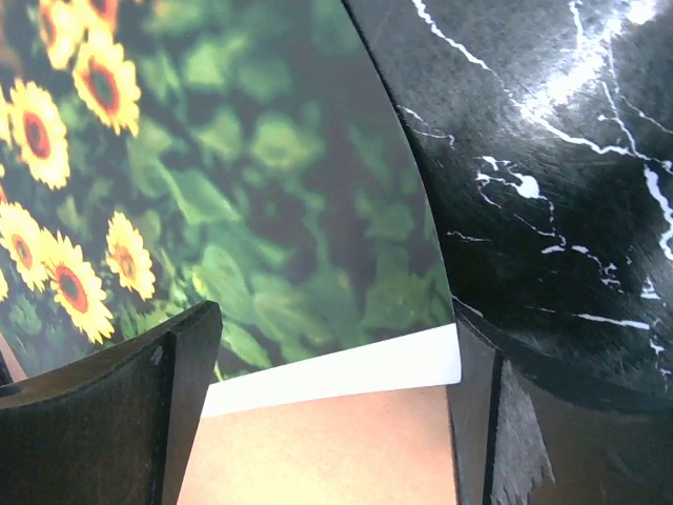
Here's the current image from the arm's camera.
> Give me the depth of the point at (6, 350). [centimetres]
39.3
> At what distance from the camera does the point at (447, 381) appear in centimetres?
15.8
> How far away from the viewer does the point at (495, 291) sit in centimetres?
14.0
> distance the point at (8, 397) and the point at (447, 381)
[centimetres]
12.6
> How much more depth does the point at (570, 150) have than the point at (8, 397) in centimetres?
4.4
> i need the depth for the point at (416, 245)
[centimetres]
15.0
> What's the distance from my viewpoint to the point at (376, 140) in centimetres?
14.6
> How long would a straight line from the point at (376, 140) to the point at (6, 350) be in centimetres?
40.2
